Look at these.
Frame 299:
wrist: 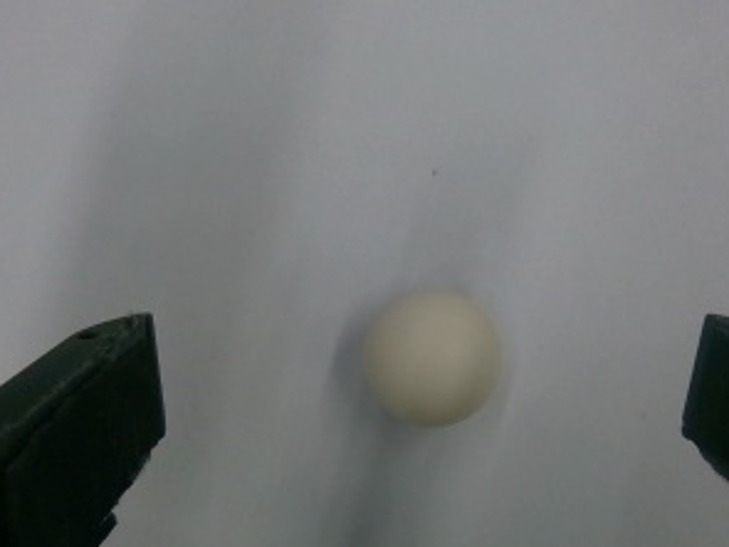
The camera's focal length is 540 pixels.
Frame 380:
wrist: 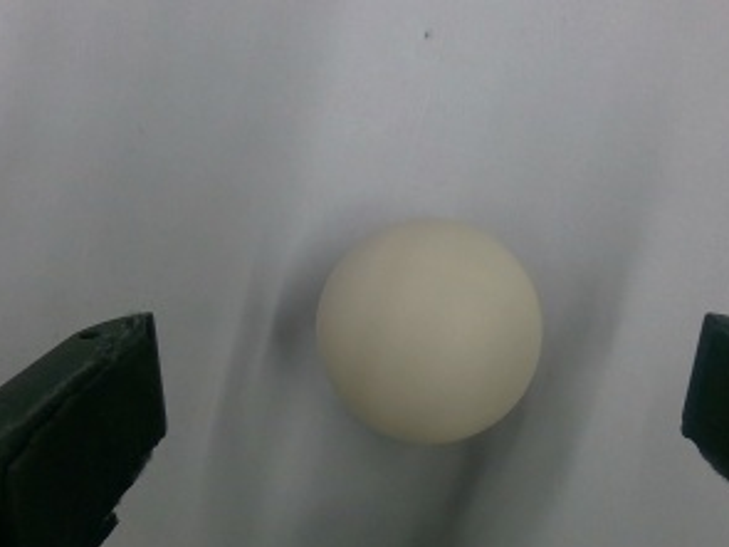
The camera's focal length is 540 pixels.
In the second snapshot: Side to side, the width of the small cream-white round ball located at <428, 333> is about 36 millimeters.
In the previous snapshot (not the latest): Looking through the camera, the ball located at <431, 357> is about 138 millimeters away.
